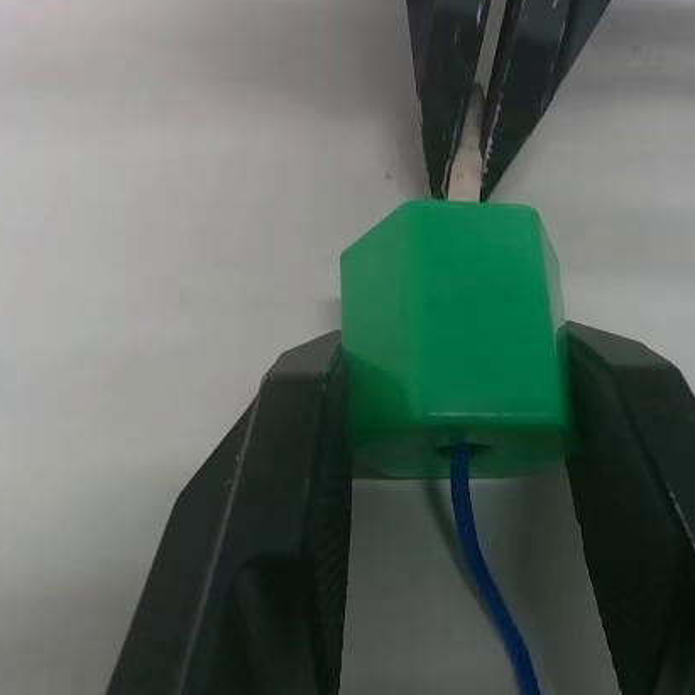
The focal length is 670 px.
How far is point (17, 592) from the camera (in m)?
0.09
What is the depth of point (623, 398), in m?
0.07
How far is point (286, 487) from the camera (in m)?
0.06
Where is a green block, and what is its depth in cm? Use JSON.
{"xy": [450, 327], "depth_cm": 7.9}
